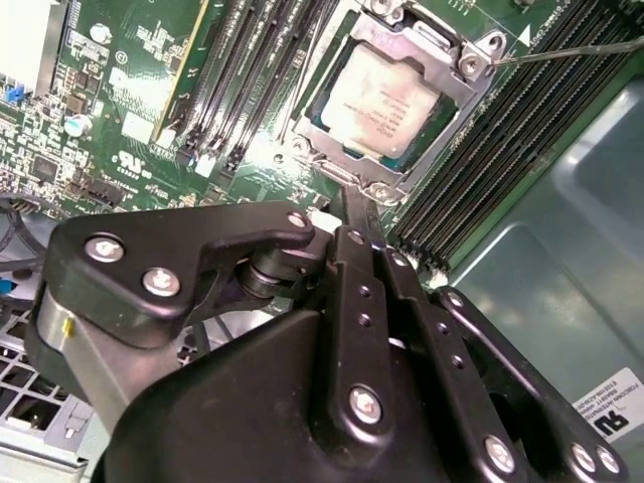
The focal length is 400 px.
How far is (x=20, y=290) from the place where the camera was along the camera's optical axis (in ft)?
0.812

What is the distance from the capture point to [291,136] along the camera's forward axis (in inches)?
7.50

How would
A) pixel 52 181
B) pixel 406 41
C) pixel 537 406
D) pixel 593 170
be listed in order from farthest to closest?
pixel 52 181, pixel 593 170, pixel 406 41, pixel 537 406

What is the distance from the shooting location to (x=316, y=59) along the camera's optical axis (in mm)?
176

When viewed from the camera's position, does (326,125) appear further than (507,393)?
Yes

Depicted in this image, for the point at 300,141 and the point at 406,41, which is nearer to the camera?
the point at 406,41

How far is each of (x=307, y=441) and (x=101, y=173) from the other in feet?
0.644

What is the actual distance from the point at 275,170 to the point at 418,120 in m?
0.074

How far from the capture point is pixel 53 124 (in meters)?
0.194

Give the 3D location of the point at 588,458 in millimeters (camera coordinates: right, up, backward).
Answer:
(54, -45, -80)

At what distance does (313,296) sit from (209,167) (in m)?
0.104

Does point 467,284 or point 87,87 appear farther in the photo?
point 467,284

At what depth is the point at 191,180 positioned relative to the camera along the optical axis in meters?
0.209

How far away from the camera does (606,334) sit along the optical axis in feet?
0.459

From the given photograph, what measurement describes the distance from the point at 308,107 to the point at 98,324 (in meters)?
0.142

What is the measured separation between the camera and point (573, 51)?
0.433 feet

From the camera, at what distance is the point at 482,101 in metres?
0.184

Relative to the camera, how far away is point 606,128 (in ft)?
0.609

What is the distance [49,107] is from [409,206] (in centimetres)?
18.5

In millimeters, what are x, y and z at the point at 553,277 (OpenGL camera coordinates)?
(101, -17, -172)

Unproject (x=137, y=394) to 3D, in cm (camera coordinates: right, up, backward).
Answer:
(-2.9, -2.5, -6.2)

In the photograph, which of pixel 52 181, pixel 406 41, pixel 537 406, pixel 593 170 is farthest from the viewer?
pixel 52 181

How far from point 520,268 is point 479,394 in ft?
0.434
